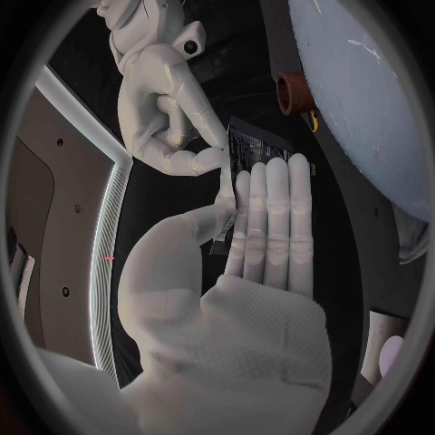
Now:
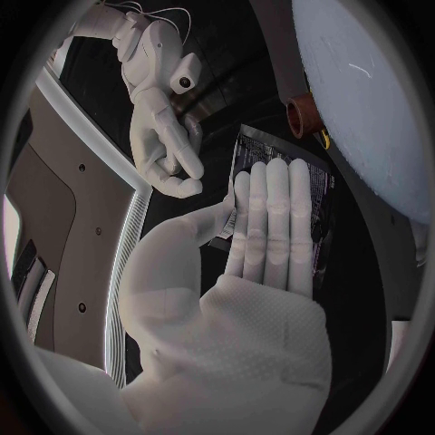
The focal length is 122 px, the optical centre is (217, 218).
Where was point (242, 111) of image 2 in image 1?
[231, 85]
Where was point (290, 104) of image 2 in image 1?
[280, 79]
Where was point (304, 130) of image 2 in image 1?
[293, 106]
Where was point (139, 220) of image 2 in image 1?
[119, 194]
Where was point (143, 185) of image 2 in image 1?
[123, 157]
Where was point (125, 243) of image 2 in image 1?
[105, 219]
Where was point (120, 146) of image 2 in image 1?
[100, 116]
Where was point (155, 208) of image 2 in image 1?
[135, 182]
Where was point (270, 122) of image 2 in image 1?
[259, 99]
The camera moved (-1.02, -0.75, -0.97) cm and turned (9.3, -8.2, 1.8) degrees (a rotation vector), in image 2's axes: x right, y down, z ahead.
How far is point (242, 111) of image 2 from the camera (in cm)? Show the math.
In image 1: (231, 85)
Lens distortion: too large to triangulate
Depth by eye ≈ 90.7 cm
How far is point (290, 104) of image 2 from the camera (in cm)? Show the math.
In image 1: (280, 79)
Lens distortion: too large to triangulate
Depth by eye ≈ 21.9 cm
